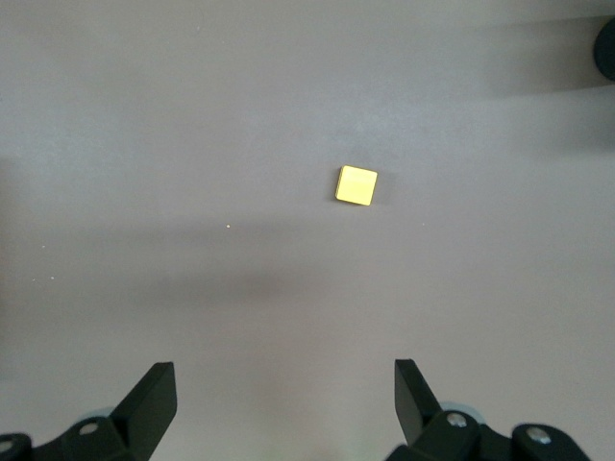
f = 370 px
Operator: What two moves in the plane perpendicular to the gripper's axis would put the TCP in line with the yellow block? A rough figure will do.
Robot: 0.09 meters to the right, then 0.09 meters up
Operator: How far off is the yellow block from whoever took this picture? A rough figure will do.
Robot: 0.55 meters
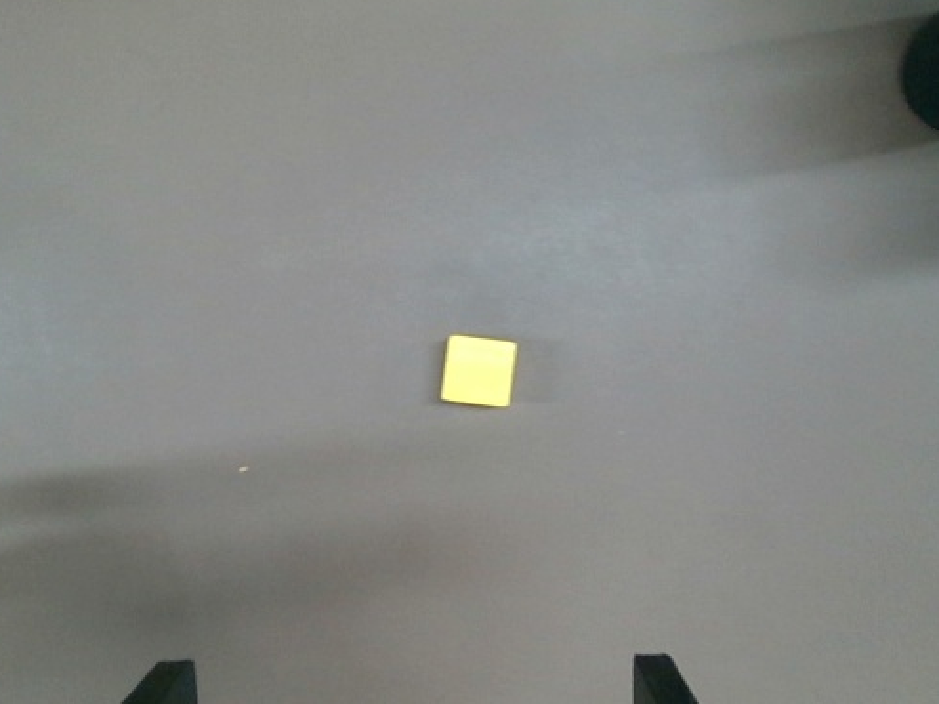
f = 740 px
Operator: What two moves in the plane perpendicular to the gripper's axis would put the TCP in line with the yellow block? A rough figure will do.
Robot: 0.03 meters to the right, then 0.04 meters up
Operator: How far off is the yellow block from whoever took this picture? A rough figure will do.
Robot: 0.56 meters
